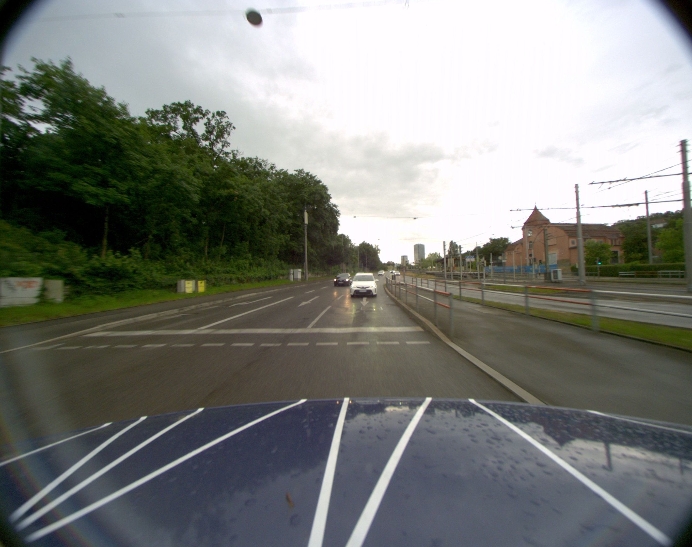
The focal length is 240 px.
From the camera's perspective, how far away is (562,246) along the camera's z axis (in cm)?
6120

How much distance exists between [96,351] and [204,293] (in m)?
12.6

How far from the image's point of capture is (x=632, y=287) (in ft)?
66.1

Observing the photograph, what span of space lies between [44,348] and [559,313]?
1640cm

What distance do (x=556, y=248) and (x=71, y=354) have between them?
274 ft

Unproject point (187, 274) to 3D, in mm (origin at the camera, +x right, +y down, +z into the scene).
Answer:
(-11659, -82, 17681)

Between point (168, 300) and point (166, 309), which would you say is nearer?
point (166, 309)

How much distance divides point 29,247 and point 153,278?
5336mm

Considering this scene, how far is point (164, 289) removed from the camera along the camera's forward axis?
16224 mm

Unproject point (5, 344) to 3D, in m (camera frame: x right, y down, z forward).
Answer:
(-8.99, 1.79, 6.38)

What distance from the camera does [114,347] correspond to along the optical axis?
6219 millimetres

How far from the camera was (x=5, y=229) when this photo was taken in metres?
11.3

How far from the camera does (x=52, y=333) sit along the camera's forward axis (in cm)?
747

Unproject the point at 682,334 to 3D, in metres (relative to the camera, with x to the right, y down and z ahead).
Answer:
(7.52, 1.30, 5.45)

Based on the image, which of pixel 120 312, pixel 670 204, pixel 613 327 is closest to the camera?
pixel 613 327

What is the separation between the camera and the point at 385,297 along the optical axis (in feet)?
55.4

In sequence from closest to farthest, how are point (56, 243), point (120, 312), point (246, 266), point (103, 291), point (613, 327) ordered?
point (613, 327) → point (120, 312) → point (103, 291) → point (56, 243) → point (246, 266)

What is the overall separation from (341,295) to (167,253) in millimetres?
14188

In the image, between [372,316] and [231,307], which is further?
[231,307]

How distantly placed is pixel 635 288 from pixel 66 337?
32855mm

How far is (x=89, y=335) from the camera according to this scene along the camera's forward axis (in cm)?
727

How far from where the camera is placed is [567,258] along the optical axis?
60.0 metres

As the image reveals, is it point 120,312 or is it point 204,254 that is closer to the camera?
point 120,312
